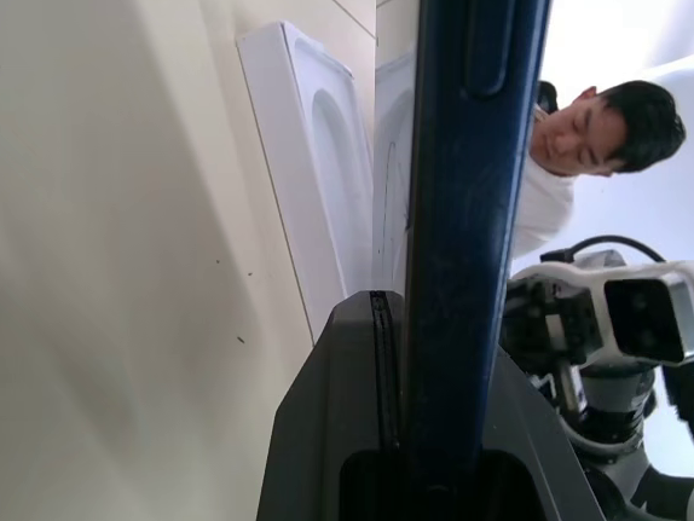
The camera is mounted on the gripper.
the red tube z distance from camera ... no red tube visible
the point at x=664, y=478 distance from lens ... 36 centimeters
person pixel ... x=594, y=126
